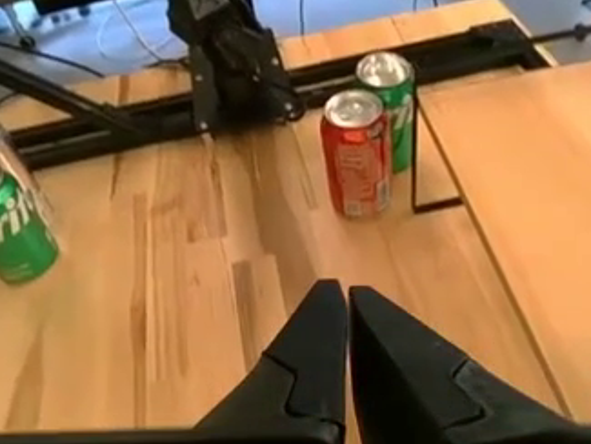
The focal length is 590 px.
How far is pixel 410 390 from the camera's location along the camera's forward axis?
0.07 m

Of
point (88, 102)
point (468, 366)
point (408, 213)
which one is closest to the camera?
point (468, 366)

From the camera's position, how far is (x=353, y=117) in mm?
539

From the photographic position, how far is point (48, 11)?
1011 millimetres

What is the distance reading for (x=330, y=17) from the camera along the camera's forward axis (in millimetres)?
2513

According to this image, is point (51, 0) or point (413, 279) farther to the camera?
point (51, 0)

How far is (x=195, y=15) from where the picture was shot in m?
0.64

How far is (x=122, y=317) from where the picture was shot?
1.886 feet

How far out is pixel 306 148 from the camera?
27.75 inches

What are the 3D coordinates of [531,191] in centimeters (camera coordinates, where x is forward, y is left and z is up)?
(41.2, -16.7, 2.1)

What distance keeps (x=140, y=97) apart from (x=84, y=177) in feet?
0.53

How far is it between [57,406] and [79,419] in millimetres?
26

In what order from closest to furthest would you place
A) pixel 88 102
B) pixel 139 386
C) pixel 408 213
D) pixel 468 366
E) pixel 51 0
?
pixel 468 366 → pixel 139 386 → pixel 408 213 → pixel 88 102 → pixel 51 0

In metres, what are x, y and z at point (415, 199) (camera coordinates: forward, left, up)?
(0.620, -0.127, 0.024)

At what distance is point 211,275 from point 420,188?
240 millimetres

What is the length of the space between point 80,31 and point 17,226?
2.47 metres

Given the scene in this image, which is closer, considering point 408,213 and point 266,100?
point 408,213

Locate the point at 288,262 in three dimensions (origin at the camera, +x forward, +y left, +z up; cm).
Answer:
(59.2, 0.6, -4.0)

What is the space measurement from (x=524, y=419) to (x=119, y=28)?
2.93m

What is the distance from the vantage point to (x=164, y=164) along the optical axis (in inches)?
28.47

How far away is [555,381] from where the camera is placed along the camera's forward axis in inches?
12.58

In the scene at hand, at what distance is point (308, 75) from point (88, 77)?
1.95 metres

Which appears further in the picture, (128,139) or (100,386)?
(128,139)
